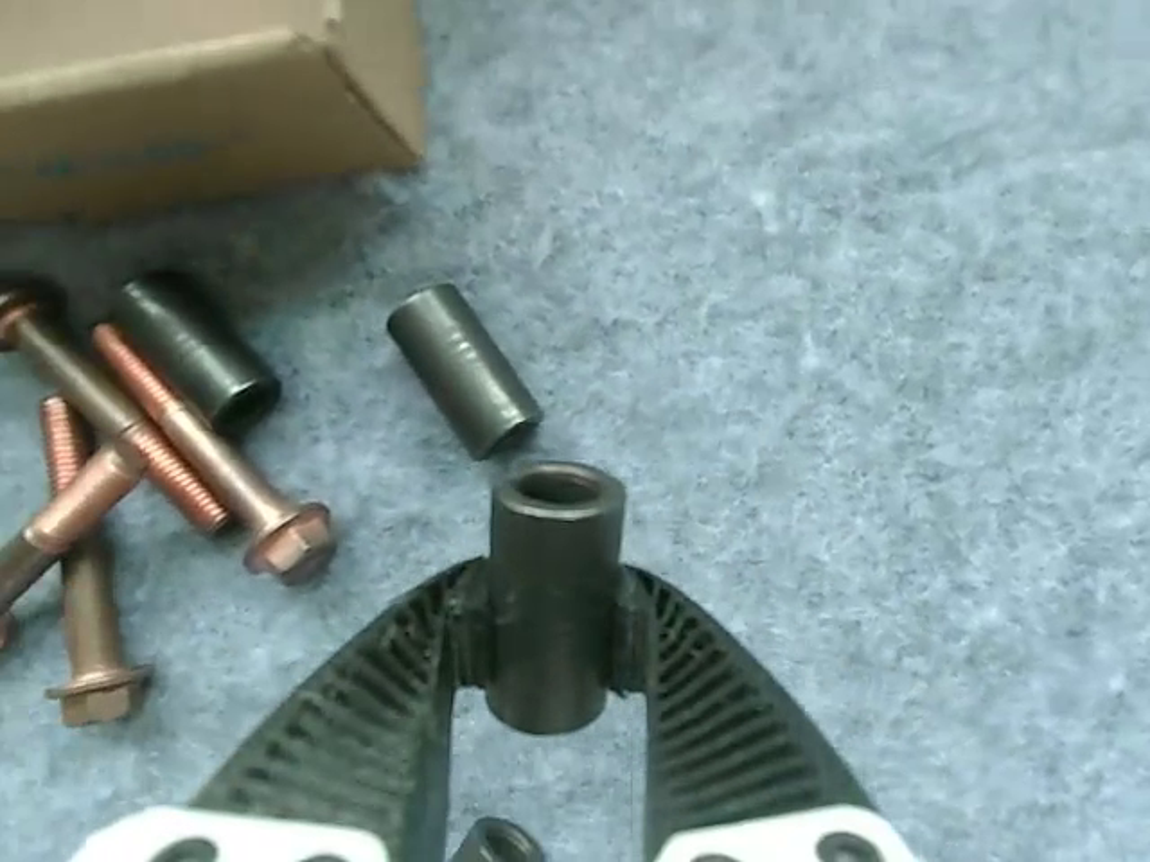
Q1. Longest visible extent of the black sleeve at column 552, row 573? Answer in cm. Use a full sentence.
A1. The maximum extent of the black sleeve at column 552, row 573 is roughly 3.8 cm.

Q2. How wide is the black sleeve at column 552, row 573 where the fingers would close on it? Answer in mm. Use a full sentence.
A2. The span of the black sleeve at column 552, row 573 from edge to edge is 17 mm.

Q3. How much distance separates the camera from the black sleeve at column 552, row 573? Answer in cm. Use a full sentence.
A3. The distance between the lens and the black sleeve at column 552, row 573 is 10.6 cm.

